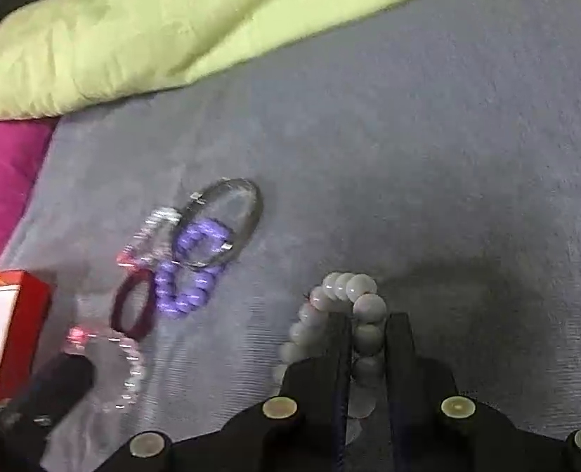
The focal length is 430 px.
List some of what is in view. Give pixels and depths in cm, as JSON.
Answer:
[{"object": "white beads", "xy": [351, 287], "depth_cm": 13.5}]

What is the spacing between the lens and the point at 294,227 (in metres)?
0.21

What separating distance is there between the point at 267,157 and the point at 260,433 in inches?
7.81

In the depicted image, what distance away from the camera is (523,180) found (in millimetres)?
152

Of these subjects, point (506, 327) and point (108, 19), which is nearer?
point (506, 327)

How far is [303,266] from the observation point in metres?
0.19

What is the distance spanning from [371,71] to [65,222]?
0.33 m

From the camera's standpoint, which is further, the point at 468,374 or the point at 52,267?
the point at 52,267

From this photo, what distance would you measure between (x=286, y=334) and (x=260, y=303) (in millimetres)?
23

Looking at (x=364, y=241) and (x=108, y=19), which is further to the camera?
(x=108, y=19)

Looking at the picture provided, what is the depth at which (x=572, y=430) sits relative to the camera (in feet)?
0.33

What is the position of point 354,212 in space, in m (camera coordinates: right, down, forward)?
(0.029, -0.011, 0.193)

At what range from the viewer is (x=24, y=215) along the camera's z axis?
1.671 feet

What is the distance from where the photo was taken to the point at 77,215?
15.24 inches

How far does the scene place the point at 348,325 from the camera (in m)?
0.11

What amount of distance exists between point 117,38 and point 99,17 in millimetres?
51

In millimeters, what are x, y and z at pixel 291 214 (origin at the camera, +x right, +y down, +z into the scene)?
(0, -11, 215)

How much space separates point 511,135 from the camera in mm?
165
